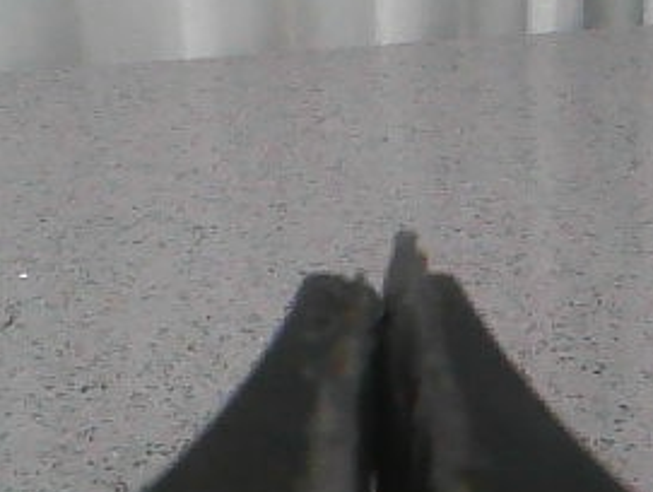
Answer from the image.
What is the direct line distance between the spot at pixel (314,437) and the spot at pixel (350,261)? (in m) 0.448 m
Give me the range from the camera to the spot at pixel (73,201). (in m) 0.605 m
Say how far the spot at pixel (25,266) is from the spot at pixel (627,66). (in m) 0.398 m
How far is the spot at pixel (393,59) from me, looking through this camera? (in m) 0.770 m
Distance, the spot at pixel (73,201) to the spot at pixel (393,59)? (in m) 0.257 m
which is nearer, the spot at pixel (314,437) or the spot at pixel (25,266) The spot at pixel (314,437)
the camera and the spot at pixel (627,66) more than 0.5 m apart? Answer yes or no. Yes
